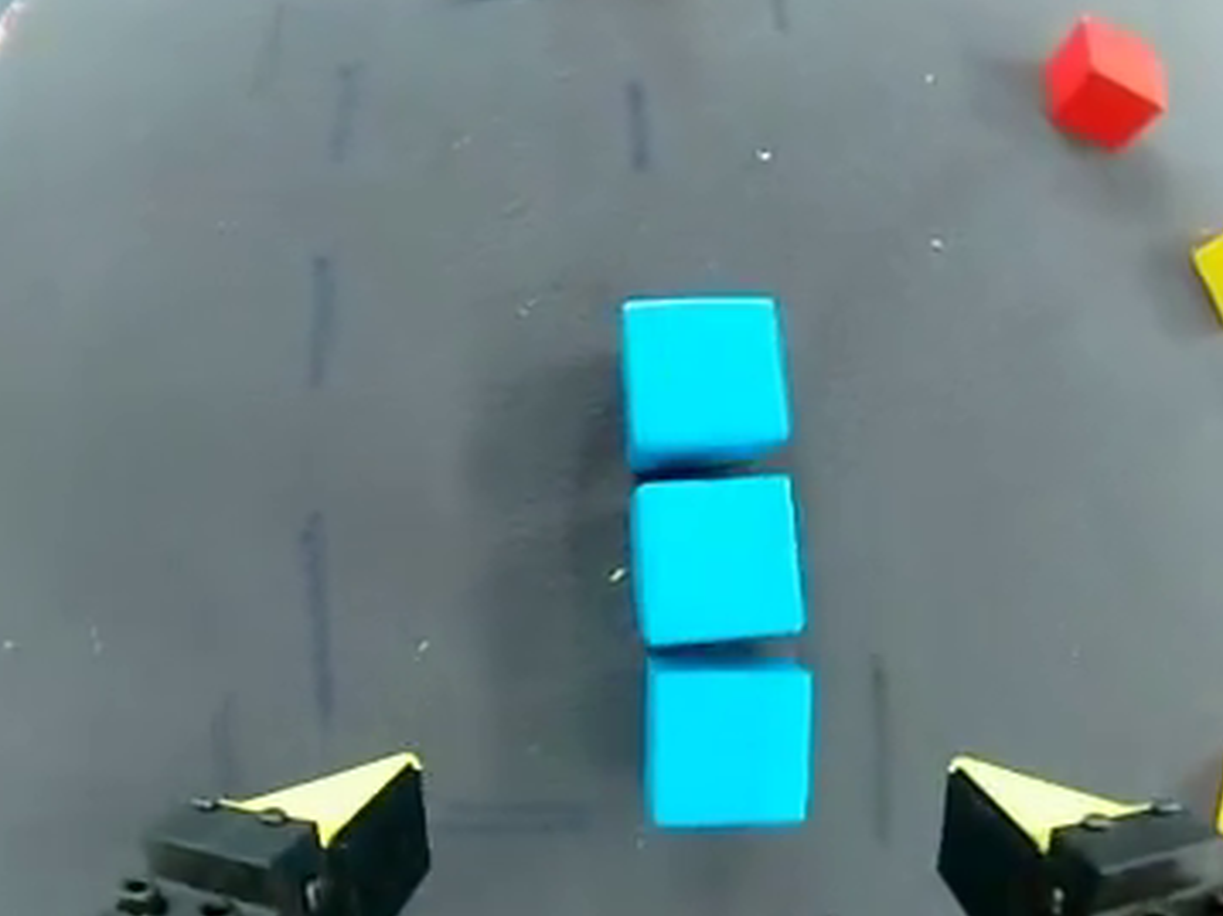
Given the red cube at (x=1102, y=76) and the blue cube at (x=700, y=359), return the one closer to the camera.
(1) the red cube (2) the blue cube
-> (2)
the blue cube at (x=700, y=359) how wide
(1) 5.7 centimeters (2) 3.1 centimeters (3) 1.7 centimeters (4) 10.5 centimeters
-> (2)
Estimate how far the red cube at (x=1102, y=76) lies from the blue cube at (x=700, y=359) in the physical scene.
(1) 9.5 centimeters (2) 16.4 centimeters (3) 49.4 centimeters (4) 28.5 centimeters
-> (2)
